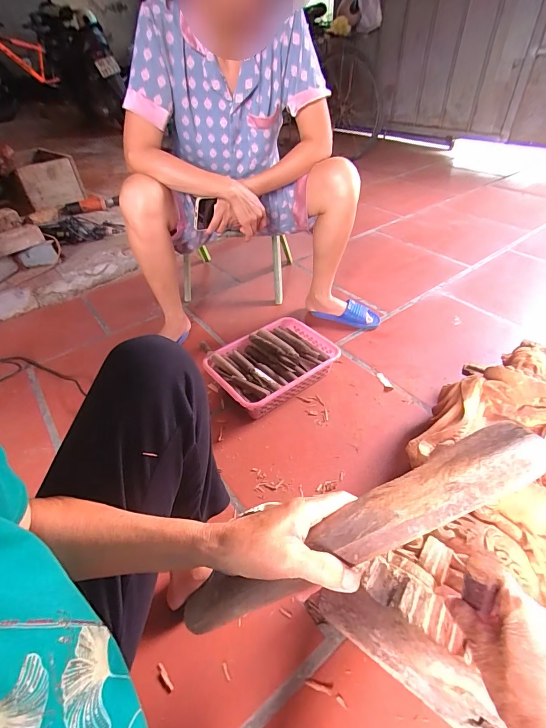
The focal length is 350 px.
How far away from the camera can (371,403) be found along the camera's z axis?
908 millimetres

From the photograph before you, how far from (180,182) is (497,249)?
1.37 metres

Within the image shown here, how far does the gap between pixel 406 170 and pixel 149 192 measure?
2.19 m

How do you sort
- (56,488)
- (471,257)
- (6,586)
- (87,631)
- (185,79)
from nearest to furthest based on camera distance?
(6,586) < (87,631) < (56,488) < (185,79) < (471,257)

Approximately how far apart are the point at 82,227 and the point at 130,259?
11.11 inches

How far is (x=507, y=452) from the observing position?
0.27 metres

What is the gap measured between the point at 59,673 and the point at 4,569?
0.08m

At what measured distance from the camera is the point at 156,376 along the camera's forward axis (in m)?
0.39

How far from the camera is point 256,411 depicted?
34.78 inches

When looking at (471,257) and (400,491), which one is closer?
(400,491)

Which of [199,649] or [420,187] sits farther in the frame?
[420,187]

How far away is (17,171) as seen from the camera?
167.8cm

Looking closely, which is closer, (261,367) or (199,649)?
(199,649)

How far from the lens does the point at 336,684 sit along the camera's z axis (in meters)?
0.52

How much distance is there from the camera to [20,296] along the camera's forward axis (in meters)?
1.24

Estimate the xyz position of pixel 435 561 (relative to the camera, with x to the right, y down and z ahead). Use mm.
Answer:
(203, 246, 442)

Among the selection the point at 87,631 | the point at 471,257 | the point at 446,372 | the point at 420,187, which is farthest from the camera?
the point at 420,187

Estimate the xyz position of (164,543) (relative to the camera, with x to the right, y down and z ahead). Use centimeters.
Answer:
(-9.7, 16.1, 31.7)

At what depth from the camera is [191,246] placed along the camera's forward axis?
1.01m

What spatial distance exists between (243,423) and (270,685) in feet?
1.61

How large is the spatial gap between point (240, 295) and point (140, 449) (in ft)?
3.34

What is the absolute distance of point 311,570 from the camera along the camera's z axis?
28.1 centimetres

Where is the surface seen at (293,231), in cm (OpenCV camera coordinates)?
(5.9, -38.4, 102.7)
